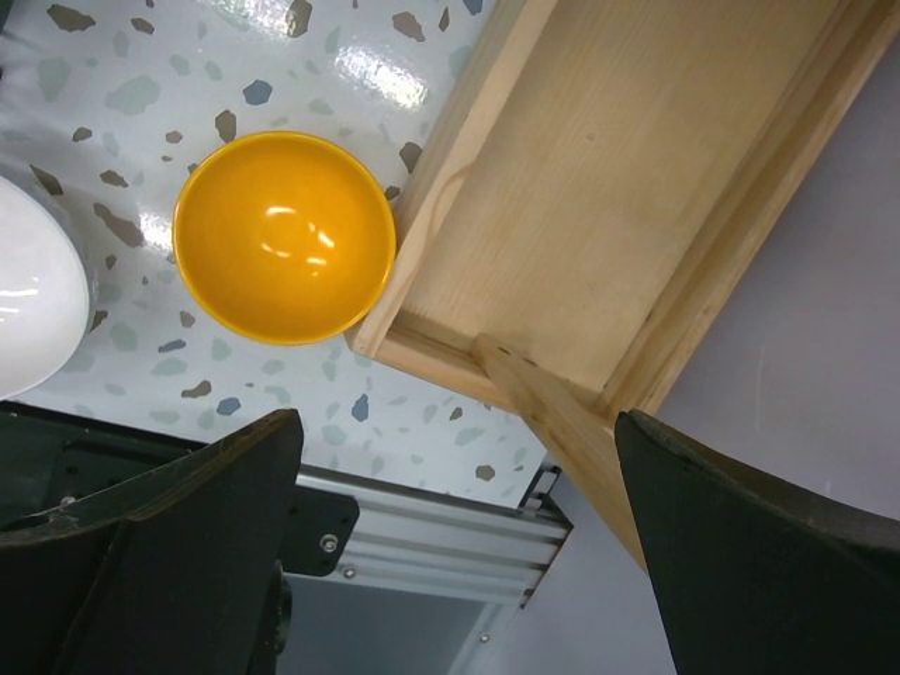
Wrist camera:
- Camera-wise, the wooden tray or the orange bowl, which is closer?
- Comparing how far the wooden tray and the orange bowl are from the camera, the nearer is the orange bowl.
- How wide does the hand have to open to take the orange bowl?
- The width of the orange bowl is 11.1 cm.
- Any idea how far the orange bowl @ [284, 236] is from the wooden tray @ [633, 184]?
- The actual distance between the orange bowl and the wooden tray is close to 24.4 cm.
